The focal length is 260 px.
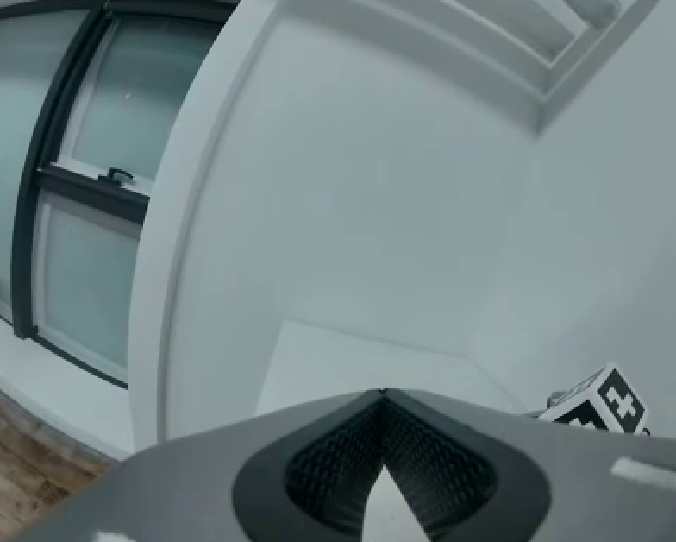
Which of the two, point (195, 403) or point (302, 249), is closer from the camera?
point (302, 249)

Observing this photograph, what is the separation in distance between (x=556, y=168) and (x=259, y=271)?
935mm

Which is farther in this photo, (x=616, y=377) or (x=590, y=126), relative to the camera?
(x=590, y=126)

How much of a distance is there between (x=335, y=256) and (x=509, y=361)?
575 mm

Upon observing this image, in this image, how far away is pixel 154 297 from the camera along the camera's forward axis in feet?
2.210

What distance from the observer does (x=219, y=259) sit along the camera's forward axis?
709 mm

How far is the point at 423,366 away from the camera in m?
0.648

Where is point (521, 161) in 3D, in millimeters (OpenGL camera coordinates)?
(606, 377, -698)

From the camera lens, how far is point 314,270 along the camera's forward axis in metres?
0.724

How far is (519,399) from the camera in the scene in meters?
0.526

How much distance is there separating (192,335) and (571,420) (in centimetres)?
86.8

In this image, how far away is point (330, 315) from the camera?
74.8cm

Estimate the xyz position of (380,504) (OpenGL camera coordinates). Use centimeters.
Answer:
(3.7, -27.3, -24.2)

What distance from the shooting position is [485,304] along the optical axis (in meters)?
0.770

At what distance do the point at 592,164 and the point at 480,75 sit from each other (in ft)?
1.517

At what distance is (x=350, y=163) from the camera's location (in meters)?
0.680

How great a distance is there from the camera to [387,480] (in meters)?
0.279

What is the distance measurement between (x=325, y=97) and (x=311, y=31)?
8.92 inches

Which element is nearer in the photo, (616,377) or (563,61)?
(616,377)

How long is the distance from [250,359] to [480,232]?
0.807 meters

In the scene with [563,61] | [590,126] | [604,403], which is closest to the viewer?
[604,403]

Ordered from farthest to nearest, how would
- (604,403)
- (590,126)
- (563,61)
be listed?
(563,61) → (590,126) → (604,403)

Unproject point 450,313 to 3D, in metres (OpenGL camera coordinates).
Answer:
(0.356, -0.138, -0.768)
